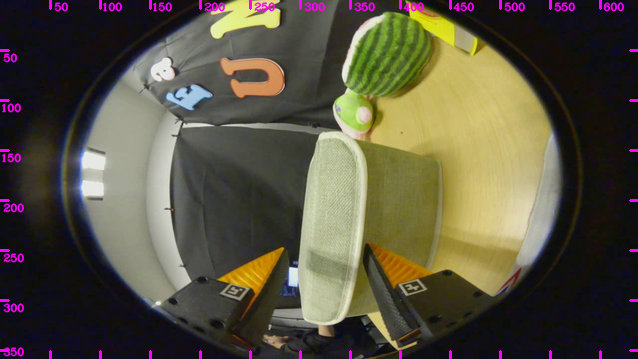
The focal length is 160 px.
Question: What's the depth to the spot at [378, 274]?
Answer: approx. 8.4cm

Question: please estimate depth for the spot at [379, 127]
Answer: approx. 40.2cm

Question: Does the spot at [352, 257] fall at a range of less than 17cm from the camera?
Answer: yes

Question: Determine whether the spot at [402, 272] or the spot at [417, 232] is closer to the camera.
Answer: the spot at [402, 272]

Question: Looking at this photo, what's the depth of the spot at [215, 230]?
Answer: approx. 86.6cm

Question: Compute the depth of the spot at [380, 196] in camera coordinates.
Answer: approx. 14.1cm

